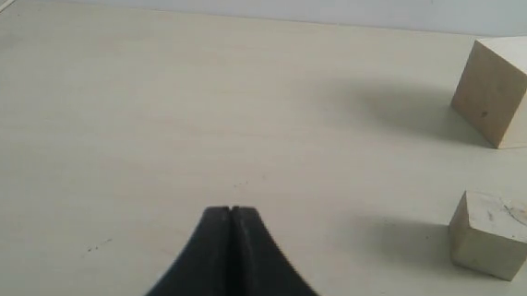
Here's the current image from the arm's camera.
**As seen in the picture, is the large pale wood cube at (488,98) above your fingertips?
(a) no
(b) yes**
(b)

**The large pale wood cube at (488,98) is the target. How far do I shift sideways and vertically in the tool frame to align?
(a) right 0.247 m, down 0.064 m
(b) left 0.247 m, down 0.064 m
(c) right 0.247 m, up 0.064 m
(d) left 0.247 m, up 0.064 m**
(a)

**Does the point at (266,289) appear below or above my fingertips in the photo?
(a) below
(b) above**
(a)

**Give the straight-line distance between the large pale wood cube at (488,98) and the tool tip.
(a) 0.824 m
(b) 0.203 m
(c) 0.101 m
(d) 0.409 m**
(d)

